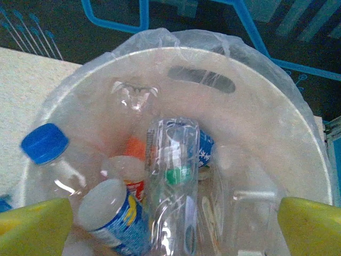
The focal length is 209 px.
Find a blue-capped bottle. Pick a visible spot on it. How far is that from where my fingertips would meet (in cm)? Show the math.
Where the fingertips would meet: pixel (174, 207), depth ≈ 9.3 cm
Blue-capped bottle: pixel (45, 143), depth ≈ 15.0 cm
Forward = object depth − fingertip depth = 15.0 − 9.3 = 5.7 cm
Right of the fingertips ≈ -9.3 cm
Down from the fingertips ≈ -2.5 cm
Total distance = √(forward² + right² + down²) = √(5.7² + (-9.3)² + (-2.5)²) = 11.2 cm
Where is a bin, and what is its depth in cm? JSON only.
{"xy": [266, 120], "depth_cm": 24.9}
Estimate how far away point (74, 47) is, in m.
0.52
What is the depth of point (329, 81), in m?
0.45
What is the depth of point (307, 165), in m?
0.21
